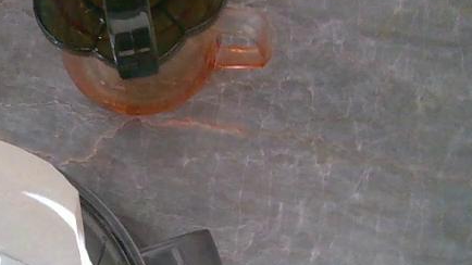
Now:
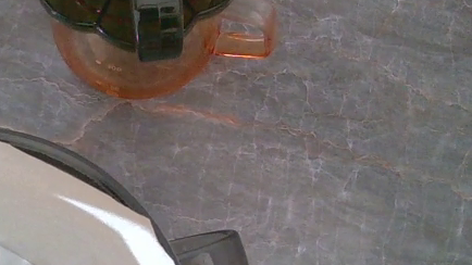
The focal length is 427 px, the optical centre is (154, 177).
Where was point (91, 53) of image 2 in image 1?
[99, 75]
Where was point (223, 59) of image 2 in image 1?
[226, 71]
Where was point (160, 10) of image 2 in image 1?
[132, 32]
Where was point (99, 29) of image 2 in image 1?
[96, 53]
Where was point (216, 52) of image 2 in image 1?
[218, 65]
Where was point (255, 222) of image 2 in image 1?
[266, 227]
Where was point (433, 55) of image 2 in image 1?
[440, 52]
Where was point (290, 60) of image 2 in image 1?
[293, 67]
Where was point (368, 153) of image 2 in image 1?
[378, 154]
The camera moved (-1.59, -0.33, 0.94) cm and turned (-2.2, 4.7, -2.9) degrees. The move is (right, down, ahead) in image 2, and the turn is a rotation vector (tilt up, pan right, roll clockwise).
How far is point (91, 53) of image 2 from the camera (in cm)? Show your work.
In image 1: (99, 75)
Lens distortion: small
With the camera's turn undone = (99, 75) rotated by (2.2, -4.7, 2.9) degrees = (68, 52)
Shift in x = 68 - 91 = -23 px
Pixels from centre = 68 - 154 = -86 px
Depth = (focal length * move right - pixels from centre * move ahead) / shift = (427 * (-1.59) - (-86) * 0.94) / (-23) = (-678.93 - (-80.84)) / (-23) = -598.09 / (-23) = 26.0 cm
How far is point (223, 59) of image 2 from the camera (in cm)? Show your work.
In image 1: (226, 71)
Lens distortion: small
With the camera's turn undone = (226, 71) rotated by (2.2, -4.7, 2.9) degrees = (197, 58)
Shift in x = 197 - 223 = -26 px
Pixels from centre = 197 - 154 = 43 px
Depth = (focal length * move right - pixels from centre * move ahead) / shift = (427 * (-1.59) - 43 * 0.94) / (-26) = (-678.93 - 40.42) / (-26) = -719.35 / (-26) = 27.7 cm
